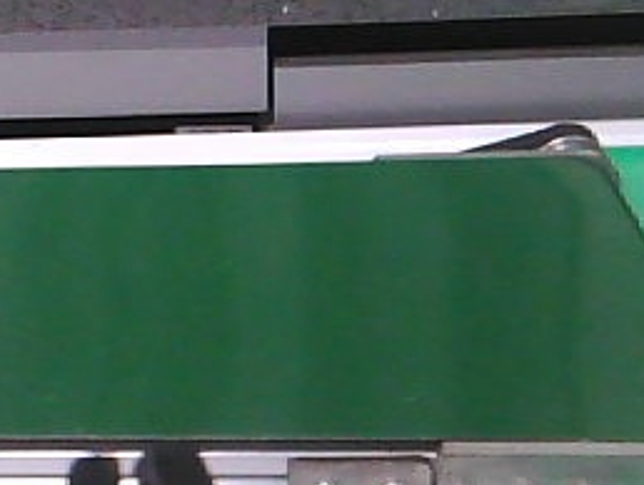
**For the log: distance between the surface at column 468, row 258 and the surface at column 121, row 11? Report lengths in centimeters. Answer in JSON.**
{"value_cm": 26.2}

**Between the surface at column 258, row 111 and the surface at column 562, row 38, how far is it? Report lengths in centimeters. Answer in JSON.**
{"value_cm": 14.9}

**What distance separates the surface at column 565, row 3 from the surface at column 283, row 273? Report lengths in centimeters. Answer in JSON.**
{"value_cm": 27.4}

